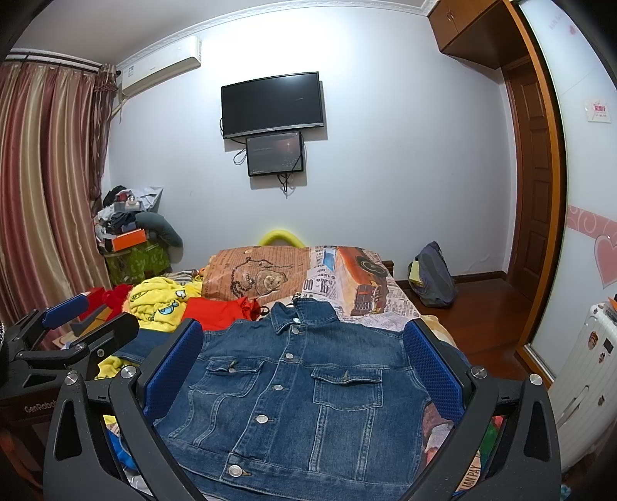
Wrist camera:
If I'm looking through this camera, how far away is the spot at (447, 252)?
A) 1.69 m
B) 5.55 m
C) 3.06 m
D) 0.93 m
A
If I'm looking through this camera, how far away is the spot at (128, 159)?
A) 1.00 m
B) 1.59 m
B
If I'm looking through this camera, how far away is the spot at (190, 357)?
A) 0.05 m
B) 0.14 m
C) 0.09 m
C
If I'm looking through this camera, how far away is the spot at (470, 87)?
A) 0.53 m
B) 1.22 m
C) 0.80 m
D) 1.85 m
B
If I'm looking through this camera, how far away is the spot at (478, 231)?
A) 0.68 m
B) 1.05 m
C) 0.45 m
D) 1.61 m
D
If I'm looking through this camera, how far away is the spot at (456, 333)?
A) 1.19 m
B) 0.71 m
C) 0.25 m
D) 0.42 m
A
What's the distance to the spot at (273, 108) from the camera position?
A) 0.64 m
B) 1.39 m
B
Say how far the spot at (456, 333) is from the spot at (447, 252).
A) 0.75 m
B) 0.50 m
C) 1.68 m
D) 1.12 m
A
